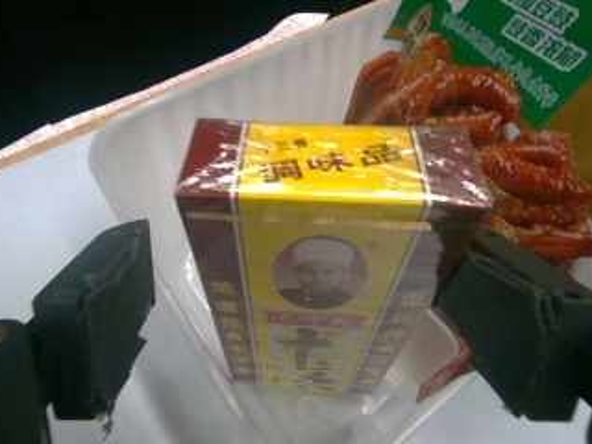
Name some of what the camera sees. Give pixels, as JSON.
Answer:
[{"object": "clear plastic tub", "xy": [174, 139]}]

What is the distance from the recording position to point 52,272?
213 mm

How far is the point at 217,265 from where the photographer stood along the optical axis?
0.095m

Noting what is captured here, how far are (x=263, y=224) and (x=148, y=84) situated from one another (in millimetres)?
1251

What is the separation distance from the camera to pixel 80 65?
0.991m

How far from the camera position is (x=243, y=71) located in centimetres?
17.9

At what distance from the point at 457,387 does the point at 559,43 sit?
0.111 metres

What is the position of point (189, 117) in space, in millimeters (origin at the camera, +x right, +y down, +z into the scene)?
(-47, -46, 173)

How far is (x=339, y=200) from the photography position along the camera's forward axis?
0.252 ft

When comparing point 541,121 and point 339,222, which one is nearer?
point 339,222

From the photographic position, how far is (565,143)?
126mm

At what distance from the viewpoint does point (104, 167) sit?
5.62 inches

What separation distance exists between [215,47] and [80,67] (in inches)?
17.03

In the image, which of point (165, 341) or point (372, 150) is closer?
point (372, 150)

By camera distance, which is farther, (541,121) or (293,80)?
(293,80)

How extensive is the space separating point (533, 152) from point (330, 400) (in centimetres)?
12.5

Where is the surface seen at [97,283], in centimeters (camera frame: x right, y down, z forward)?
(-3.4, 1.1, 6.5)

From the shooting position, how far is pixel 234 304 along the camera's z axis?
110 mm
